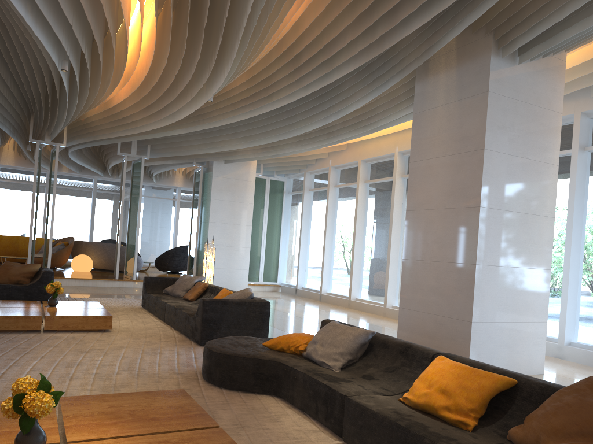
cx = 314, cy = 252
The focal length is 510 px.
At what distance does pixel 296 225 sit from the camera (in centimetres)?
1521

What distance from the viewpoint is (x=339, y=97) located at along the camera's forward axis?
26.7 feet

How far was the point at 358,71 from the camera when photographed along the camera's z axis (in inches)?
290

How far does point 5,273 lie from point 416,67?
7.72 m

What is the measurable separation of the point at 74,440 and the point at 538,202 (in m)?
5.34

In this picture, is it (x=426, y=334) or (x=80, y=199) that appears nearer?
(x=426, y=334)

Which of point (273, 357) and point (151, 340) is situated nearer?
point (273, 357)

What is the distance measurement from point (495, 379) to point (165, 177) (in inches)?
748

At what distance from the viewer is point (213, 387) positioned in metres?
4.49

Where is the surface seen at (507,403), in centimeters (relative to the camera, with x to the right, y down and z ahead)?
(115, 91, 308)

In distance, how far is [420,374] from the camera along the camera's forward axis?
3.74 meters

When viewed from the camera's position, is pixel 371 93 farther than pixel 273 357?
Yes

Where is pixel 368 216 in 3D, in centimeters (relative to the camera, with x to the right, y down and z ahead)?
(127, -82, 1201)

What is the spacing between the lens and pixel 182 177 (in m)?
20.7

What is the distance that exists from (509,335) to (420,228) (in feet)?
5.32

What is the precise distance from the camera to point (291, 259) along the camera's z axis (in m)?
15.4

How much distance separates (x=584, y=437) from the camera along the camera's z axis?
2400 millimetres

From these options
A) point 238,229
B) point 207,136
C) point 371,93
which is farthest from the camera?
point 238,229

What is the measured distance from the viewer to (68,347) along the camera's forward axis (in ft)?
18.6

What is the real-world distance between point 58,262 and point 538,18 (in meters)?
14.1

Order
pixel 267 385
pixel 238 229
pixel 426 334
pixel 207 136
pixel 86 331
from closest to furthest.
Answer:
pixel 267 385 < pixel 426 334 < pixel 86 331 < pixel 207 136 < pixel 238 229

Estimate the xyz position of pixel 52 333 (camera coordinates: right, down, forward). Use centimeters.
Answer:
(-324, 102, 635)

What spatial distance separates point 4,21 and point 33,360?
4340 millimetres
